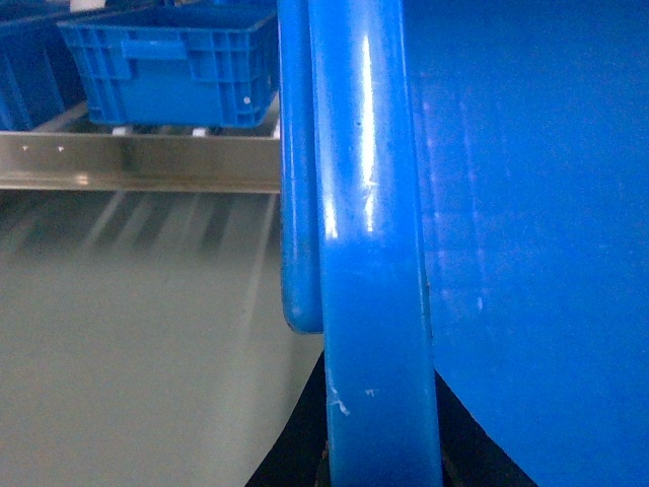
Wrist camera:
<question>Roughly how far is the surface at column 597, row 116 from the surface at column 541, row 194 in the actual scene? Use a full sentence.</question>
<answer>A string stretched from the surface at column 597, row 116 to the surface at column 541, row 194 would measure 6.5 cm.</answer>
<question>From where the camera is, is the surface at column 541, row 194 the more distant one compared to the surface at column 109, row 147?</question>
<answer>No.</answer>
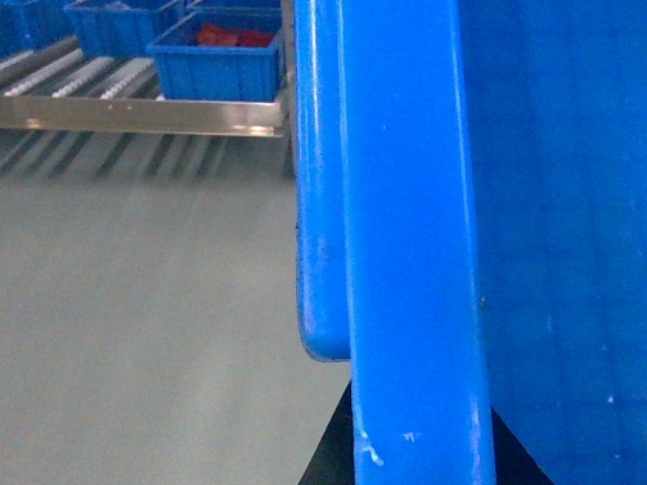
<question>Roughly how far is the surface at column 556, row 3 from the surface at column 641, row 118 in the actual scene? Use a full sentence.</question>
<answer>A string stretched from the surface at column 556, row 3 to the surface at column 641, row 118 would measure 6.7 cm.</answer>
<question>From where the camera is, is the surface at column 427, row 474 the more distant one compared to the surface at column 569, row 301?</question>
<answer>No.</answer>
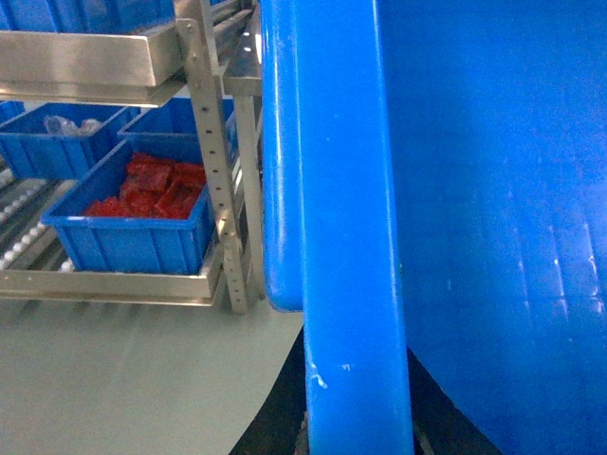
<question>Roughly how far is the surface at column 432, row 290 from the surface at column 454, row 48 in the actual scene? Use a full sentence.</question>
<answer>A string stretched from the surface at column 432, row 290 to the surface at column 454, row 48 would measure 15.5 cm.</answer>
